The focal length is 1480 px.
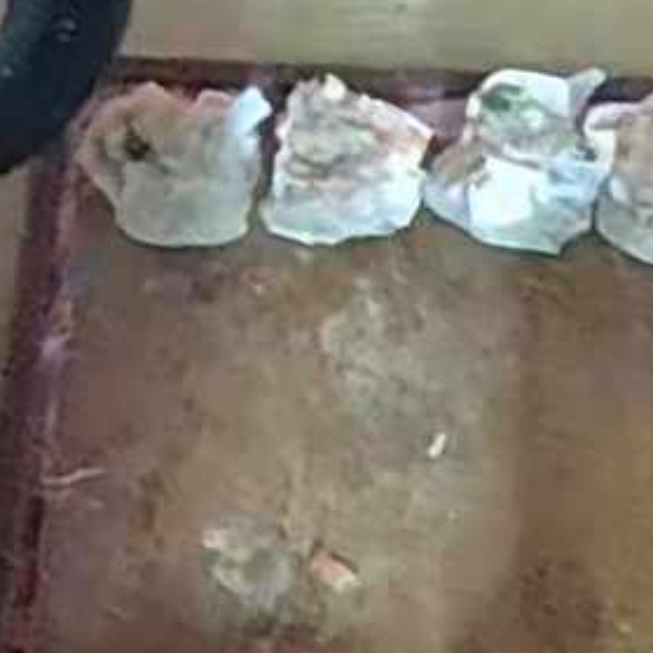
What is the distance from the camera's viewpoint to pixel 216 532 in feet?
1.011

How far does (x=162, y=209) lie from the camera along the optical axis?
0.323m

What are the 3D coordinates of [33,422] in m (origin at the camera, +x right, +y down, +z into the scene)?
(-0.062, 0.020, 0.317)

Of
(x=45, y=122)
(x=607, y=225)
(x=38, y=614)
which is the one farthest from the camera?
(x=607, y=225)

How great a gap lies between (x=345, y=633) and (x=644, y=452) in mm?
75

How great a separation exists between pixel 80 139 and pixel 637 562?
153mm

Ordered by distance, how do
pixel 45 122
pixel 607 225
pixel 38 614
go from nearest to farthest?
pixel 45 122
pixel 38 614
pixel 607 225

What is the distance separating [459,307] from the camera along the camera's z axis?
330 millimetres

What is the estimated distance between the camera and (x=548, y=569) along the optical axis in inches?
12.08

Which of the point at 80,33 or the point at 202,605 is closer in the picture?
the point at 80,33

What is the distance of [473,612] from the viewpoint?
0.993 feet

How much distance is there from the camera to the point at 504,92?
0.328 meters

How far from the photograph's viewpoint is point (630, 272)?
1.088 feet

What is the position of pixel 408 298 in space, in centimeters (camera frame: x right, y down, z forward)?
(1.8, -0.6, 33.1)

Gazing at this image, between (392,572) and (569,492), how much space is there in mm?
42

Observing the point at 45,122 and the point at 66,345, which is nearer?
the point at 45,122

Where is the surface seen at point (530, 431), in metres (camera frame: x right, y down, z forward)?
(0.044, 0.023, 0.318)

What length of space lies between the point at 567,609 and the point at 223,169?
0.118 meters

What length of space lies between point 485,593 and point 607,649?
0.027m

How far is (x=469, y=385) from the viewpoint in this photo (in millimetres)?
322

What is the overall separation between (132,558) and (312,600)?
3.8cm

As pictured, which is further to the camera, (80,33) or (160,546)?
(160,546)

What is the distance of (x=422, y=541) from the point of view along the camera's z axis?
1.012 ft
